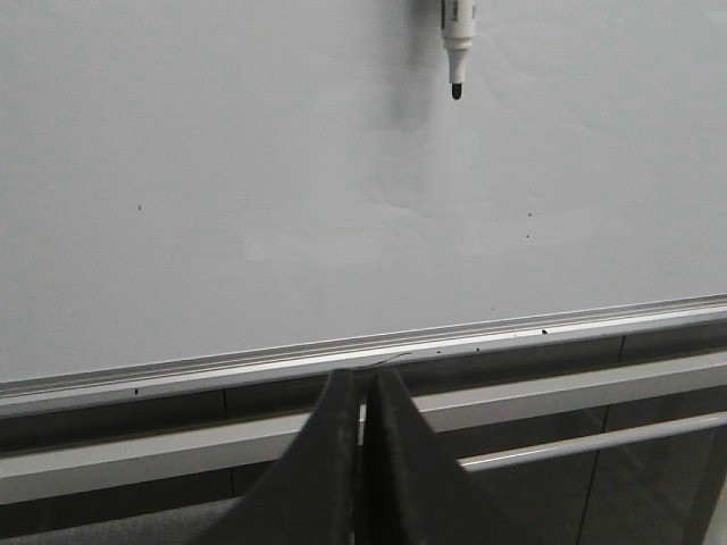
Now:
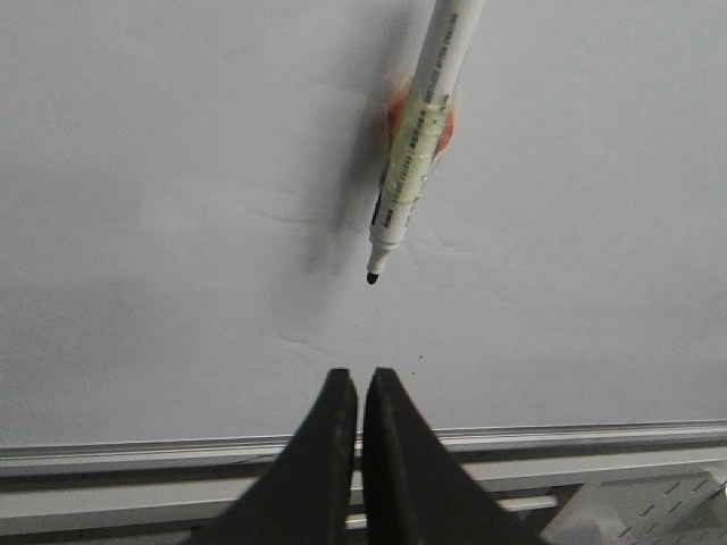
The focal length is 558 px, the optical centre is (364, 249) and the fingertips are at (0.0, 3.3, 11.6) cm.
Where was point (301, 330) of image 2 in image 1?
[406, 194]
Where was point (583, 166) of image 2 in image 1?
out of view
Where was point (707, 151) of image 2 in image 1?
out of view
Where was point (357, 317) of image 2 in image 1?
[455, 169]
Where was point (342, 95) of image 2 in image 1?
out of view
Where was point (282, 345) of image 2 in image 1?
[392, 215]
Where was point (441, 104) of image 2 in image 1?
out of view
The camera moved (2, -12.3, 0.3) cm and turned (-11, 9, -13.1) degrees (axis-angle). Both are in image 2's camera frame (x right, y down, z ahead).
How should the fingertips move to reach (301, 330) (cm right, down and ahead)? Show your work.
Same point in image 1: (406, 194)
Lens distortion: small
Corrected for the turn = (406, 194) rotated by (11, -9, 13.1) degrees = (343, 85)
Shift in y = 85 - 330 = -245 px
Pixels from centre = 85 - 249 = -164 px
Depth = (focal length * move down - pixels from centre * move ahead) / shift = (558 * (-12.3) - (-164) * 0.3) / (-245) = (-6863.4 - (-49.2)) / (-245) = -6814.2 / (-245) = 27.8 cm
Right of the camera = (x - centre x) * depth / focal length = (301 - 364) * 27.8 / 558 = -3.1 cm
Down from the camera = (y - centre y) * depth / focal length = (330 - 249) * 27.8 / 558 = 4.0 cm
From the fingertips = (right, down, depth) - fingertips = (-3.1, 4.0, 27.8) - (0.0, 3.3, 11.6) = (-3.1, 0.7, 16.2) cm
Between the fingers? no
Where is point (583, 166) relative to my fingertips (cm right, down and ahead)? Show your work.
Same point in image 1: out of view, so can't triangulate
Estimated depth ~ 25.5 cm
Right of the camera = (x - centre x) * depth / focal length = (583 - 364) * 25.5 / 558 = 10.0 cm
Down from the camera = (y - centre y) * depth / focal length = (166 - 249) * 25.5 / 558 = -3.8 cm
From the fingertips = (right, down, depth) - fingertips = (10.0, -3.8, 25.5) - (0.0, 3.3, 11.6) = (10.0, -7.1, 13.9) cm
Between the fingers? no
